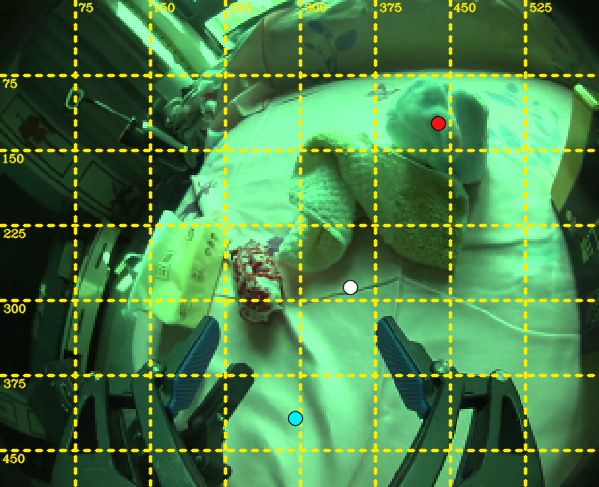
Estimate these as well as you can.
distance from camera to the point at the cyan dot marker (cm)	14.5
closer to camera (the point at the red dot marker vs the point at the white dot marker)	point at the red dot marker
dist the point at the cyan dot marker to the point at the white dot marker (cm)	11.3
